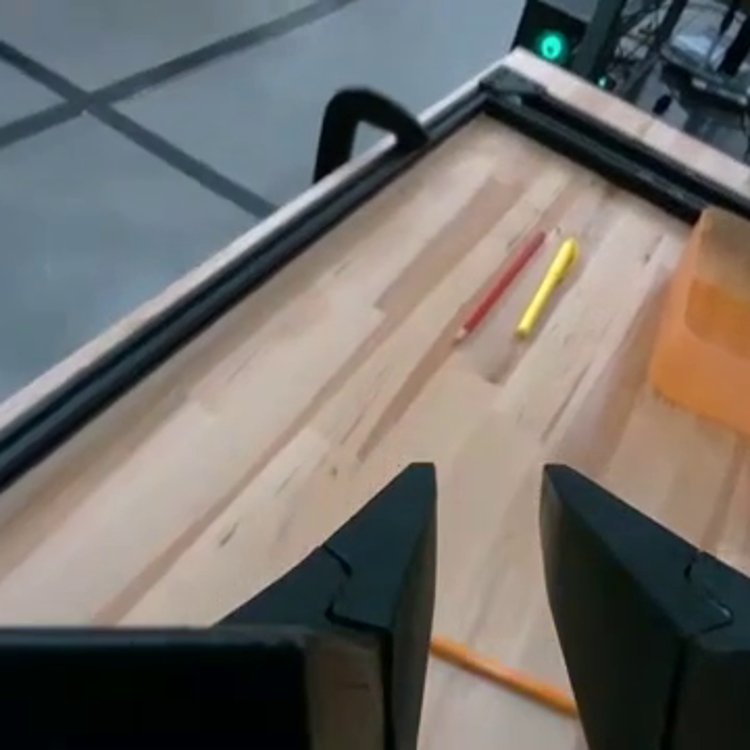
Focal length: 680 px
The orange pencil located at (448, 648) is located 27.7 cm from the end effector's fingertips.
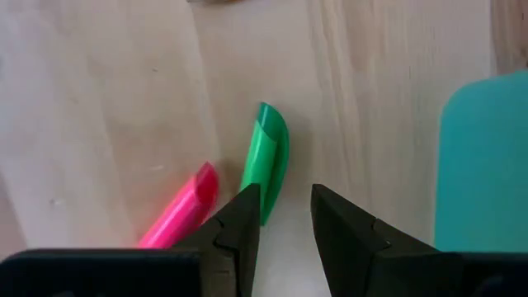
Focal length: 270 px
The pink pen located at (184, 214) is located 4.5 cm from the end effector's fingertips.
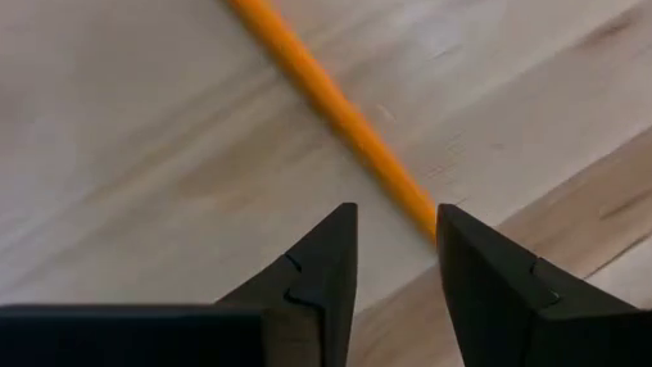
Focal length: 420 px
The thin orange wooden pencil located at (262, 18) is located 6.6 cm from the end effector's fingertips.
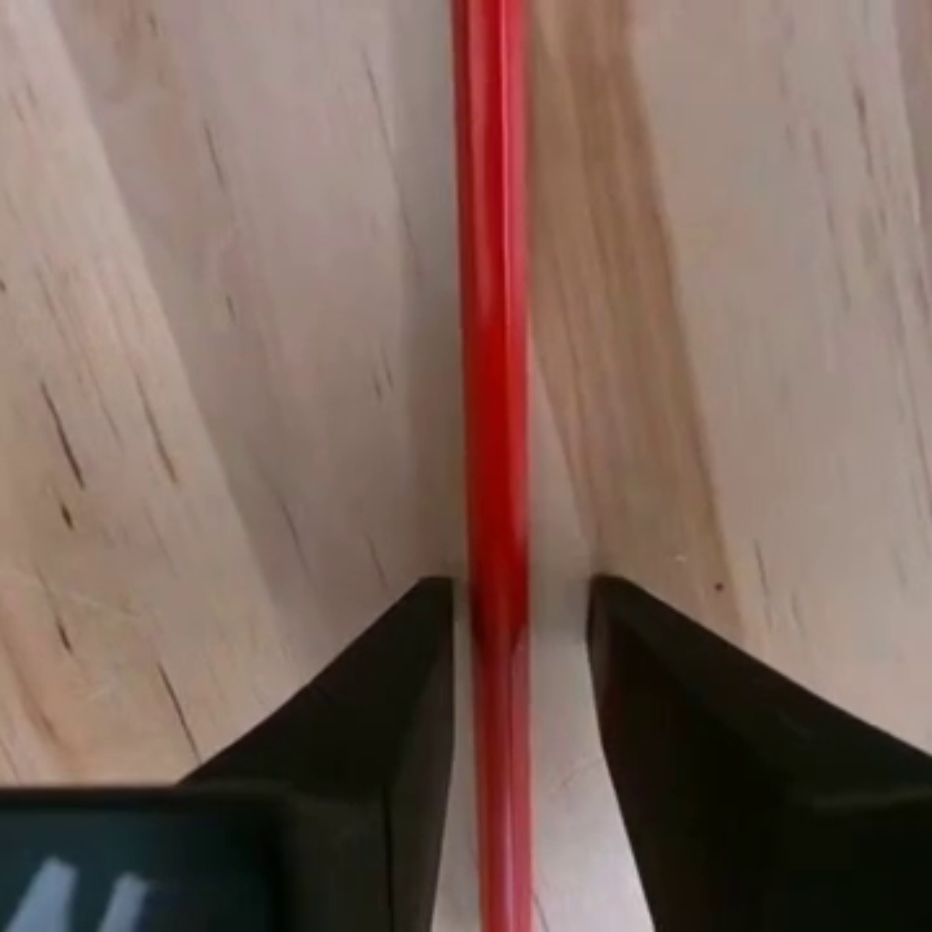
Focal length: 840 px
The red pencil located at (480, 99) is located 6.2 cm from the end effector's fingertips.
